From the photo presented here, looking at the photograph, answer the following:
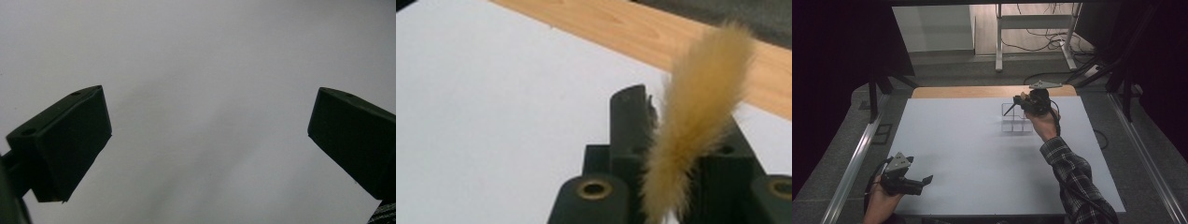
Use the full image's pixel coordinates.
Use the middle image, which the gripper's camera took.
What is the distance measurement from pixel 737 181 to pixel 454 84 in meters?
0.368

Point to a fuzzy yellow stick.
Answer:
(697,120)

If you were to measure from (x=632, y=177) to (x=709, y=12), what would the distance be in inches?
62.69

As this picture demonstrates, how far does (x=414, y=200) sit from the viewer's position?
0.319 metres

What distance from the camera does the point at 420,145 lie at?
14.12 inches

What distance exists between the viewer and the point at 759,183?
0.240 ft

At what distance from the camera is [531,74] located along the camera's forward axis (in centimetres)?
39.7

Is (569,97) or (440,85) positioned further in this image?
(440,85)

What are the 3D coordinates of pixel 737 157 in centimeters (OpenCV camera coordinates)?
(2.6, 0.8, 7.5)

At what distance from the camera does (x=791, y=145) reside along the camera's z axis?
29.1cm

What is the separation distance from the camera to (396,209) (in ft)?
1.039

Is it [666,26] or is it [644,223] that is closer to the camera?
[644,223]

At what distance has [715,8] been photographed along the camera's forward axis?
1.581 m

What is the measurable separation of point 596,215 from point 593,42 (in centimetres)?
35.7

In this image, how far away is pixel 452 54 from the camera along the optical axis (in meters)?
0.440

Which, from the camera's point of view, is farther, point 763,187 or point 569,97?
point 569,97

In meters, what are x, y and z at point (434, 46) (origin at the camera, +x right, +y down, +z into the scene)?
(-0.165, -0.068, 0.457)
